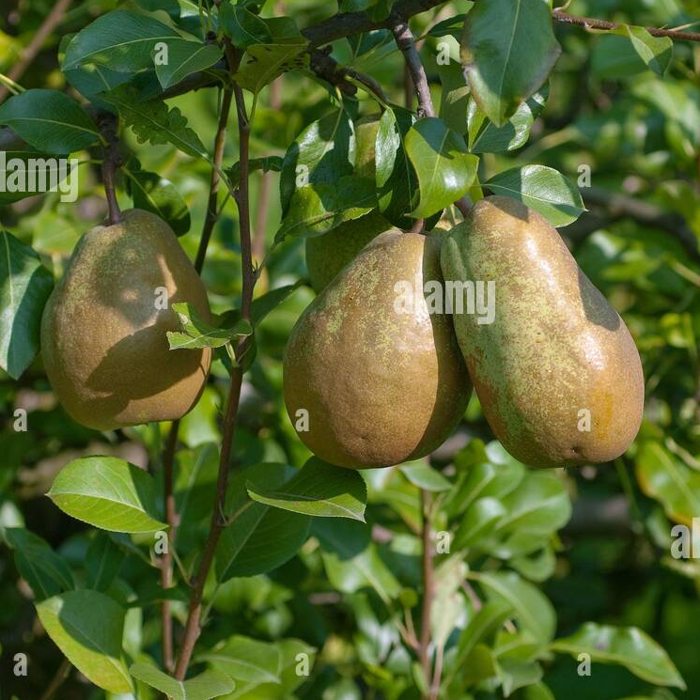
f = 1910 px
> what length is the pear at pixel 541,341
3.8 inches
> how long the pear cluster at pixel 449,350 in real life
4.7 inches
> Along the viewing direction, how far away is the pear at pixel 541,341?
25.5 inches
